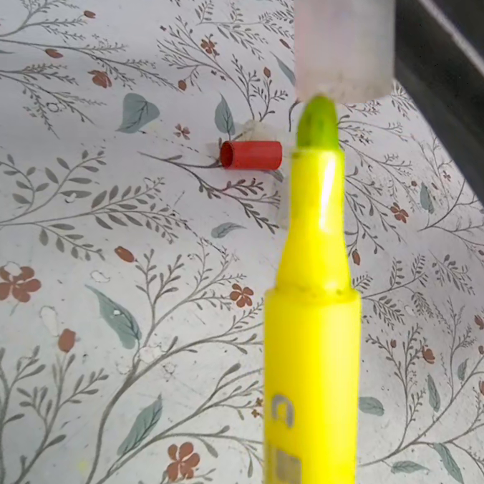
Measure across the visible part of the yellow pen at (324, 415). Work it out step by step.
Actual span ≈ 1.4 cm
Endpoints: (263, 414), (357, 417)
Span in pixels = √((357 - 263)² + (417 - 414)²) = 94 px
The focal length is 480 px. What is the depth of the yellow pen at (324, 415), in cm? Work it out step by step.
Distance from the camera = focal length × actual span / span in pixels = 480 × 1.4 / 94 = 7.1 cm
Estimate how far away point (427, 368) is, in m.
0.326
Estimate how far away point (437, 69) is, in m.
0.088
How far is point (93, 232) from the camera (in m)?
0.226
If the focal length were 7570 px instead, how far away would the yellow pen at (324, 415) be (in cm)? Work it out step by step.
Distance from the camera = focal length × actual span / span in pixels = 7570 × 1.4 / 94 = 112.7 cm
